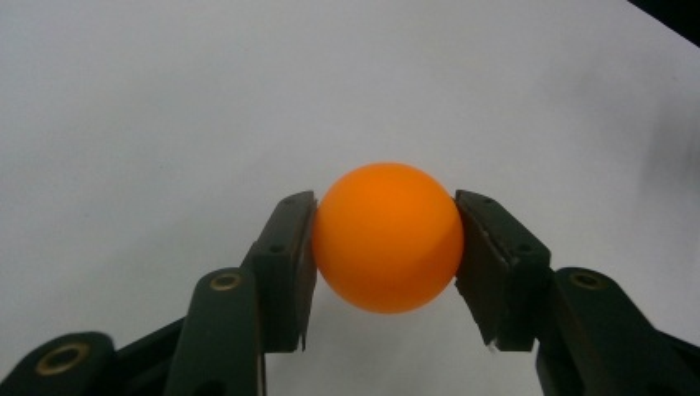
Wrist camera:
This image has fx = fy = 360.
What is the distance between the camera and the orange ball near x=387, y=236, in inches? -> about 2.9 inches
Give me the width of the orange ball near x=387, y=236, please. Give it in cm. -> about 3.6 centimetres
